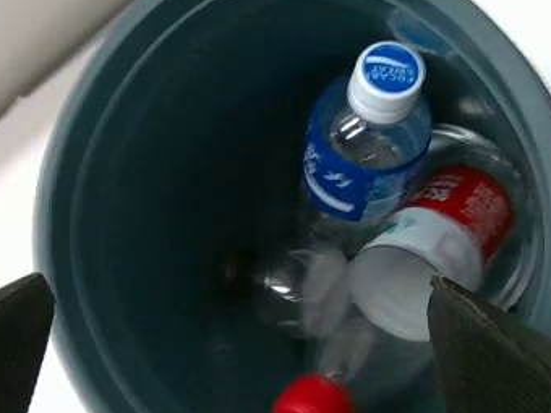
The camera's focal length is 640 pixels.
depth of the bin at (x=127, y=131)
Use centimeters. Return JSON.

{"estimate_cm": 30.8}

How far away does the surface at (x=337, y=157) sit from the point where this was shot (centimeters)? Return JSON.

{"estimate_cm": 32.0}

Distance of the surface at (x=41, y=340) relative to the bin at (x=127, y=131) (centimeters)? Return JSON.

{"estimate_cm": 17.7}

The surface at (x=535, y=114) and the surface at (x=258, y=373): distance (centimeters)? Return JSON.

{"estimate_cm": 20.7}

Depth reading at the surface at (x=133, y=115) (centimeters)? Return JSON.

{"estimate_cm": 30.6}

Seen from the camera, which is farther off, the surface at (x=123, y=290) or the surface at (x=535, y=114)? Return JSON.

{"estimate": "surface at (x=123, y=290)"}

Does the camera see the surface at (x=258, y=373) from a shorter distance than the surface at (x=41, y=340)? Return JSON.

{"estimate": false}

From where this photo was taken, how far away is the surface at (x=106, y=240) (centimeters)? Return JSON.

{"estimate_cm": 31.7}

